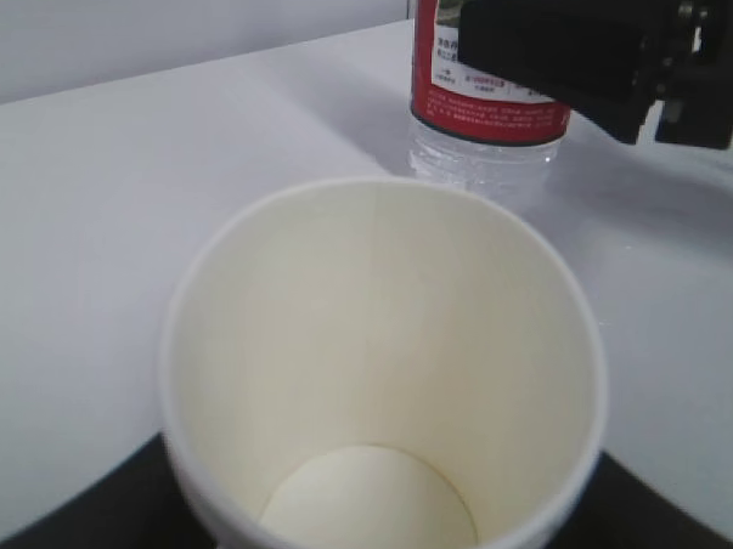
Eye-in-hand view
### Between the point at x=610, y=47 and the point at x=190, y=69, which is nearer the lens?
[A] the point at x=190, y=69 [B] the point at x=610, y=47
B

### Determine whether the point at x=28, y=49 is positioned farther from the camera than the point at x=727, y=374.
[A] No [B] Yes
B

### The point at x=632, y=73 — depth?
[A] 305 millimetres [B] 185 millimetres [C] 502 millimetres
B

